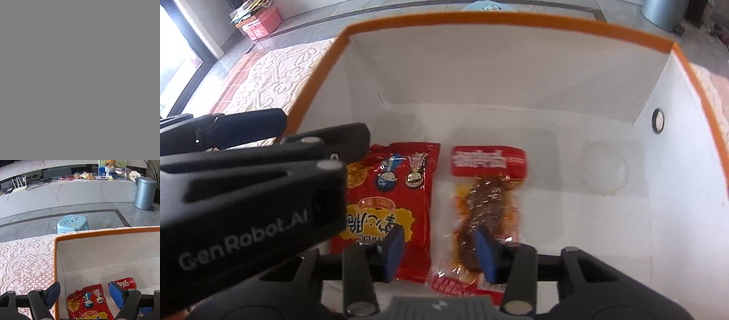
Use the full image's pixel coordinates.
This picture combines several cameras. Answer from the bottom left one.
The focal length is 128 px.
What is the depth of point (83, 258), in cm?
30.1
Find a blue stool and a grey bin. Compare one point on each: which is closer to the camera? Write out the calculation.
Blue stool: pixel (73, 222), depth ≈ 97.1 cm
Grey bin: pixel (145, 193), depth ≈ 129.1 cm
Comparison: 97.1 < 129.1
Closer: blue stool
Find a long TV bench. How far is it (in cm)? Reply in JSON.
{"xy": [50, 193], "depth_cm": 136.0}
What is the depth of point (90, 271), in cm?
32.5
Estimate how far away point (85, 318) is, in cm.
21.7
